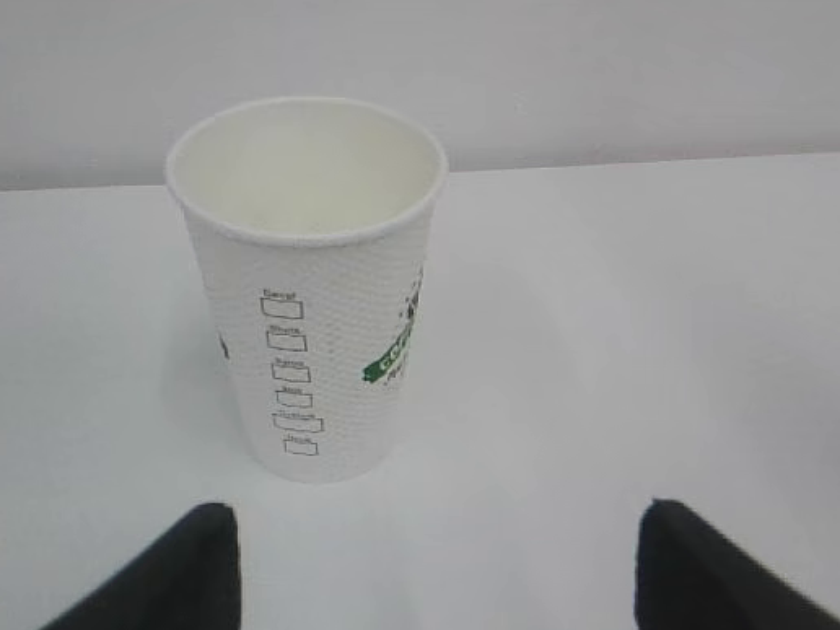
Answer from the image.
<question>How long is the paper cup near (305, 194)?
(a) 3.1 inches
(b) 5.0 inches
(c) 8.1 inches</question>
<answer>b</answer>
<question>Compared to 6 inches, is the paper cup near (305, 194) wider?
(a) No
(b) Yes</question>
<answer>a</answer>
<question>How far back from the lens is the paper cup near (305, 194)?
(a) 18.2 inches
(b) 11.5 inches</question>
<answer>b</answer>
